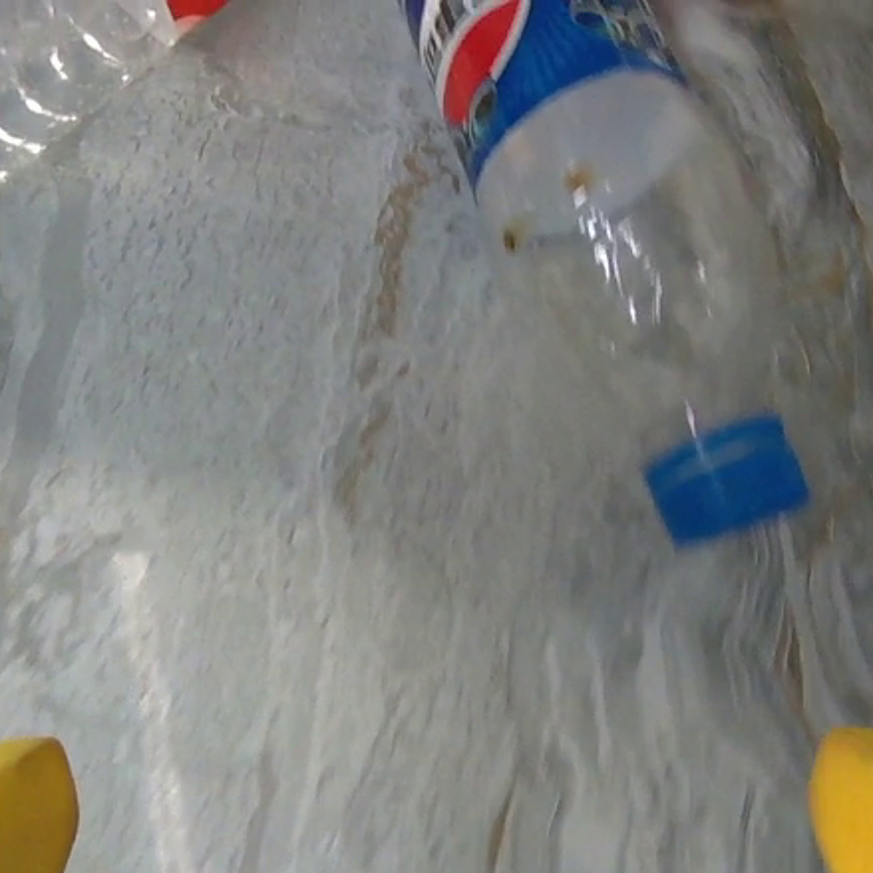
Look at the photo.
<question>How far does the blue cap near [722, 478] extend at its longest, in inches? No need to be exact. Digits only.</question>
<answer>1</answer>
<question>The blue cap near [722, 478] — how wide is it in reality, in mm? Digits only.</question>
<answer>20</answer>
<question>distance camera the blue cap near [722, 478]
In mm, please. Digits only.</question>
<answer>153</answer>
